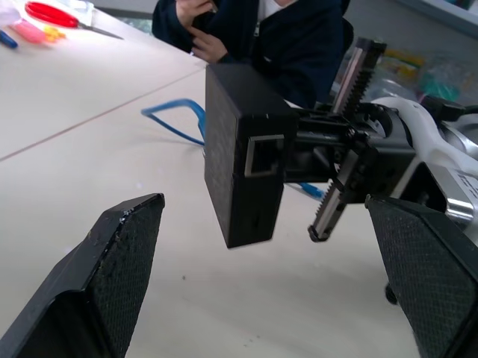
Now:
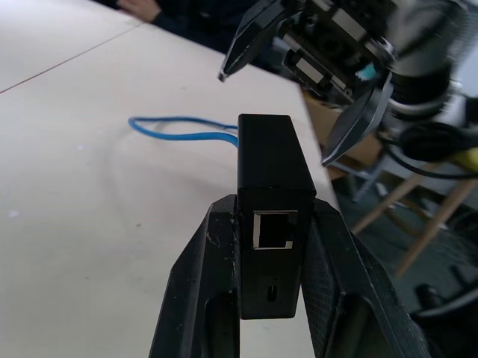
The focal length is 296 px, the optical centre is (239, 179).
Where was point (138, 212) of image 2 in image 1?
[187, 260]
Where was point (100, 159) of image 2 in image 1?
hidden
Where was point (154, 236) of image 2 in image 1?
[200, 289]
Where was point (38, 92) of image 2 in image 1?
[110, 126]
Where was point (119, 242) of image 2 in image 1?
[165, 291]
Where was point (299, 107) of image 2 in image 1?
hidden
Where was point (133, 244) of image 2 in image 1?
[178, 295]
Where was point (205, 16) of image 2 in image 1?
[268, 60]
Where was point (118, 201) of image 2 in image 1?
[168, 245]
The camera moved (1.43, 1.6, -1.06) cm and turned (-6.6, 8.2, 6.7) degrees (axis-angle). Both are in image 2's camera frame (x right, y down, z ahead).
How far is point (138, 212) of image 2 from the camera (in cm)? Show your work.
In image 1: (187, 260)
Lens distortion: small
With the camera's turn undone = (187, 260) rotated by (6.6, -8.2, -6.7) degrees = (152, 234)
Shift in y = 234 − 212 = 22 px
Pixels from centre = 234 − 179 = 55 px
Depth = (focal length × move down − pixels from centre × move ahead) / shift = (296 × 1.6 − 55 × (-1.06)) / 22 = (473.6 − (-58.3)) / 22 = 531.9 / 22 = 24.2 cm
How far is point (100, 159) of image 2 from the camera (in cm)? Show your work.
In image 1: hidden, so can't triangulate
Estimated depth ≈ 26.9 cm
